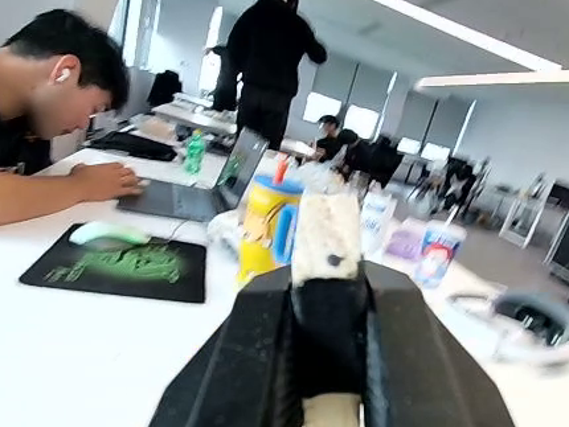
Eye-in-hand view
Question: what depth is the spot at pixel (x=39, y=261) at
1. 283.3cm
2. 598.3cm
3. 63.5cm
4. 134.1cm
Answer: 3

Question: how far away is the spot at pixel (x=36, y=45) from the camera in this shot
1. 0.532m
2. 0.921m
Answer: 2

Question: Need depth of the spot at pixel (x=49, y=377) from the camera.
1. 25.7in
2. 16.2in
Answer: 2

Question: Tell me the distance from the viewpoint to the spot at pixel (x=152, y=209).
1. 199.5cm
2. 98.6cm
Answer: 2

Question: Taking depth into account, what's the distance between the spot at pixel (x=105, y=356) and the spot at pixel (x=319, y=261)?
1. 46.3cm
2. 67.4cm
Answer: 1

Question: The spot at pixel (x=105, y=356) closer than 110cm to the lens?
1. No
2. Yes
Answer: 2

